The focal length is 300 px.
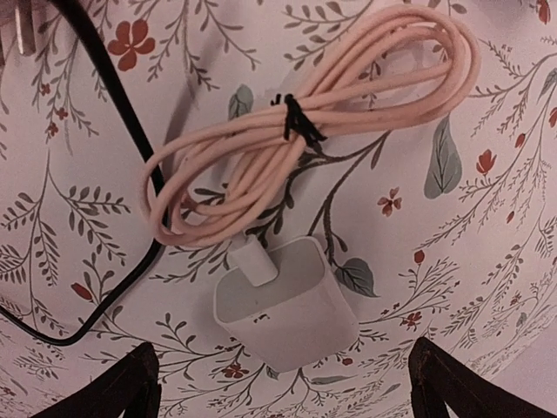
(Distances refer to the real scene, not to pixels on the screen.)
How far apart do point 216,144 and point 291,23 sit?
4.0 cm

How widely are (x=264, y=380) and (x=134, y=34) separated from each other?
182mm

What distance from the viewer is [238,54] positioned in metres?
0.074

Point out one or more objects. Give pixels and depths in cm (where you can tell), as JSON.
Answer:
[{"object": "white charger plug", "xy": [283, 305], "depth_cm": 8.7}, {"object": "coiled pink cable", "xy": [377, 105]}]

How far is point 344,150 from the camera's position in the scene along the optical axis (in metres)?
0.093

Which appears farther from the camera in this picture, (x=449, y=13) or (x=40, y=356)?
(x=40, y=356)

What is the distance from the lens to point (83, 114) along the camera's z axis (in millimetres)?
74

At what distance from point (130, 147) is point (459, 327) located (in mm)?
221

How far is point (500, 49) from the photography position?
81mm

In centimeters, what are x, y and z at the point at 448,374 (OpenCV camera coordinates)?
(4.8, 4.8, 6.6)

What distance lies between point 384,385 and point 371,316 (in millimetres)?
108

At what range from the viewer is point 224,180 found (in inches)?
3.64

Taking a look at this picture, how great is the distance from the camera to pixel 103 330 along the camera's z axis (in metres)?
0.120

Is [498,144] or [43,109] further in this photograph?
[498,144]

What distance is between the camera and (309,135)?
69mm

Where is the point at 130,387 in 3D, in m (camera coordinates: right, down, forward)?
(-0.046, 0.055, 0.072)

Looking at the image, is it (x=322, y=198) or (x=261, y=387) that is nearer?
(x=322, y=198)

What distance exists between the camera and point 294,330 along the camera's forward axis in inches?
3.68
